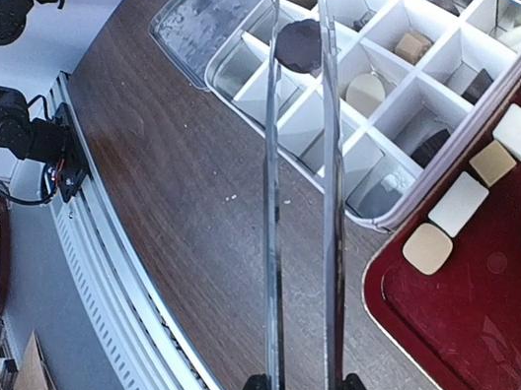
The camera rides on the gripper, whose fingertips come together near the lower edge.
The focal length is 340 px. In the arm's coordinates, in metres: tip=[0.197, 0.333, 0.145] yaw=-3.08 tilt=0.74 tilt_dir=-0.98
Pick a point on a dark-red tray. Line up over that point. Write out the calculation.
Dark-red tray: pixel (505, 329)
Spot straight below the gripper: (304, 387)
Gap right in the image ≈ 0.079 m
Gap up in the image ≈ -0.007 m (measured in the arm's xy plane; from this camera angle, the point appears above the landing spot)
Image right, in the arm's axes = (cos(yaw), sin(yaw)) = (cos(-3.08), sin(-3.08)) = (-0.998, -0.062)
Image up, in the arm's axes = (-sin(yaw), cos(yaw)) = (0.062, -0.998)
Move = gap right × image right + gap up × image up = 0.079 × (-0.998, -0.062) + (-0.007) × (0.062, -0.998) = (-0.079, 0.002) m
Goal = tip + move = (0.197, 0.333) + (-0.079, 0.002) = (0.118, 0.335) m
Length of the move = √((-0.079)² + 0.002²) = 0.079 m
Already lined up (within 0.02 m)? 0.079 ≥ 0.02, so no
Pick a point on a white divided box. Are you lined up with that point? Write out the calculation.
White divided box: pixel (387, 184)
Spot straight below the gripper: (304, 387)
Gap right in the image ≈ 0.006 m
Gap up in the image ≈ 0.095 m
Image right, in the arm's axes = (cos(yaw), sin(yaw)) = (cos(-3.08), sin(-3.08)) = (-0.998, -0.062)
Image up, in the arm's axes = (-sin(yaw), cos(yaw)) = (0.062, -0.998)
Move = gap right × image right + gap up × image up = 0.006 × (-0.998, -0.062) + 0.095 × (0.062, -0.998) = (0.000, -0.095) m
Goal = tip + move = (0.197, 0.333) + (0.000, -0.095) = (0.197, 0.238) m
Length of the move = √(0.000² + (-0.095)²) = 0.095 m
Lined up (within 0.02 m)? 0.095 ≥ 0.02, so no
